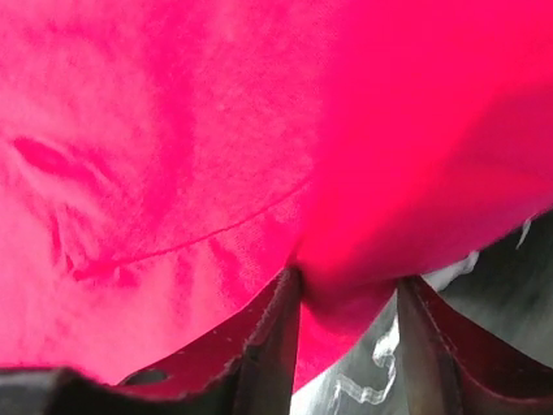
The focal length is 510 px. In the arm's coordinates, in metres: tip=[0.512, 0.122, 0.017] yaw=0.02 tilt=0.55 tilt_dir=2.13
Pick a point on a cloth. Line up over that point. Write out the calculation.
Cloth: at (197, 94)
Going straight down, the gripper lands at: (347, 280)
Gap right in the image ~ -0.047 m
Gap up in the image ~ 0.051 m
Image right, in the arm's axes = (cos(yaw), sin(yaw)) = (cos(0.02), sin(0.02)) = (1.000, 0.020)
Image up, in the arm's axes = (-sin(yaw), cos(yaw)) = (-0.020, 1.000)
Move = gap right * image right + gap up * image up = -0.047 * (1.000, 0.020) + 0.051 * (-0.020, 1.000) = (-0.048, 0.050) m
Goal = tip + move = (0.512, 0.122) + (-0.048, 0.050) = (0.464, 0.172) m
Distance to move = sqrt((-0.048)**2 + 0.050**2) = 0.069 m
Lined up to begin with (within 0.02 m)? 0.069 >= 0.02, so no
